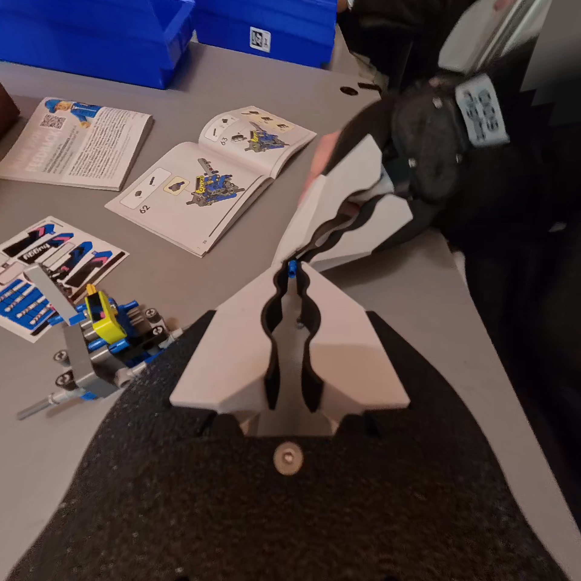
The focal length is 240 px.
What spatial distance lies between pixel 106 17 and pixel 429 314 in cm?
47.0

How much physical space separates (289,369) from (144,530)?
0.451 ft

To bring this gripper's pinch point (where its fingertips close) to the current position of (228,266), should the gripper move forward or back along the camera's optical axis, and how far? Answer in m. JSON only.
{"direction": "forward", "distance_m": 0.059}

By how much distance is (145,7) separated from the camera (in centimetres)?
26.6

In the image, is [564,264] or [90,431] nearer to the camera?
[90,431]

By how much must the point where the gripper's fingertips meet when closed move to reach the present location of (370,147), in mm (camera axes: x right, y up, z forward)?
(50, 75, 0)

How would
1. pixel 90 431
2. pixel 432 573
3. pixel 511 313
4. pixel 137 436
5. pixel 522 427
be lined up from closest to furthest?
pixel 432 573, pixel 137 436, pixel 90 431, pixel 522 427, pixel 511 313

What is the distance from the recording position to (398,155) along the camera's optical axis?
0.531ft

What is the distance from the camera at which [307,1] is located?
439 mm

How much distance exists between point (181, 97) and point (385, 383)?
0.436 meters

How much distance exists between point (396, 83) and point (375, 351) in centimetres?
113.3

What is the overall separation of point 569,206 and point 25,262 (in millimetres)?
458

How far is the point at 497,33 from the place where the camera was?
2.484m

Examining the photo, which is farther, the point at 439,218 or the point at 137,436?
the point at 439,218

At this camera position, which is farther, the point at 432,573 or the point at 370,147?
the point at 370,147

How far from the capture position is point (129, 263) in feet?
0.648

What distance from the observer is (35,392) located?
14.4 centimetres

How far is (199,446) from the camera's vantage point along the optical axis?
5.2 centimetres

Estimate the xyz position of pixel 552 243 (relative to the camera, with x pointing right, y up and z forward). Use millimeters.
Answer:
(239, 43, 223)

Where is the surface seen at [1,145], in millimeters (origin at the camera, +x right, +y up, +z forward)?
(-280, 141, 236)

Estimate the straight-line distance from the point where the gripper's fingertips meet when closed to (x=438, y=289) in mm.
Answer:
168

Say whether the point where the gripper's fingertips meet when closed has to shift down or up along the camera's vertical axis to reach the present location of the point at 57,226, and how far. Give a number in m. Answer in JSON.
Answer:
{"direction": "up", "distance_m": 0.038}

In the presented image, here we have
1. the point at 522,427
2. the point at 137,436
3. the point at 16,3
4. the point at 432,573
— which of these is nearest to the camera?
the point at 432,573

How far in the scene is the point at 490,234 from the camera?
0.862 feet

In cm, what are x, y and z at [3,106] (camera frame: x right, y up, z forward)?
(-28.2, 18.0, 24.0)

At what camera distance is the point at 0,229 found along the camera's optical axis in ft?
0.633
